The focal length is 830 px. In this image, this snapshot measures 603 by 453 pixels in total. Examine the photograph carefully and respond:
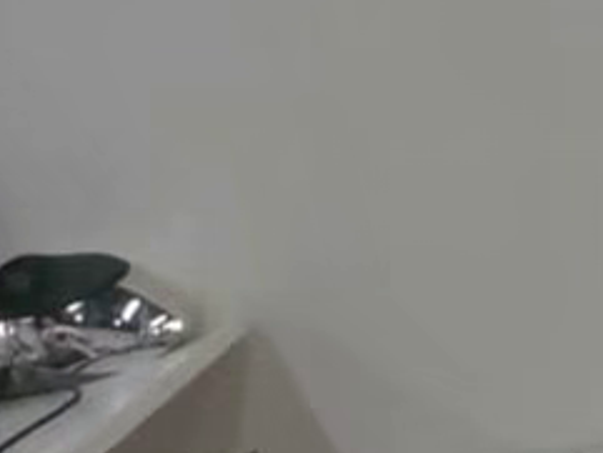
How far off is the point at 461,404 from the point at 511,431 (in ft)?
0.161

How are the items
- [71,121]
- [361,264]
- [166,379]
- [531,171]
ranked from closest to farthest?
1. [166,379]
2. [531,171]
3. [361,264]
4. [71,121]

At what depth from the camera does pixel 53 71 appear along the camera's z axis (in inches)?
29.93

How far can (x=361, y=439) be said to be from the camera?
28.71 inches

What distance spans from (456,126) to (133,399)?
0.328m

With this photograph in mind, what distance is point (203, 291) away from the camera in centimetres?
75.1

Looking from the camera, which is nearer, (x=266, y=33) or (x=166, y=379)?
(x=166, y=379)

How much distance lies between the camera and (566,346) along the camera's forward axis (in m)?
0.664

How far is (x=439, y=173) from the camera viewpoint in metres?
0.674

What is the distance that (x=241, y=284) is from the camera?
2.427 feet

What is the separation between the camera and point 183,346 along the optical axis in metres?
0.684

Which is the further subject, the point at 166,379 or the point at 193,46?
the point at 193,46

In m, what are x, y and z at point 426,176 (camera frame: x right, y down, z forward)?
(0.105, -0.041, 0.678)

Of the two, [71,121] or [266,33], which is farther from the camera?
[71,121]

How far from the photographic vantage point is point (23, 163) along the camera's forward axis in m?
0.783

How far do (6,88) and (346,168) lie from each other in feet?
1.049

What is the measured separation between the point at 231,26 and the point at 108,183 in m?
0.180

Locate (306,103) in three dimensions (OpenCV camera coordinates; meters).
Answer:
(0.006, -0.101, 0.698)

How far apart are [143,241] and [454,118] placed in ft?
0.979

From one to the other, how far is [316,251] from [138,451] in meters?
0.266

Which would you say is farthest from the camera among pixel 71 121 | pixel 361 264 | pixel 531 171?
pixel 71 121

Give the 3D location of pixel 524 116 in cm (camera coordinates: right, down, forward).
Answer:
(17.9, -8.8, 64.8)

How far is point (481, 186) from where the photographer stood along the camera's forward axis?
0.666 meters
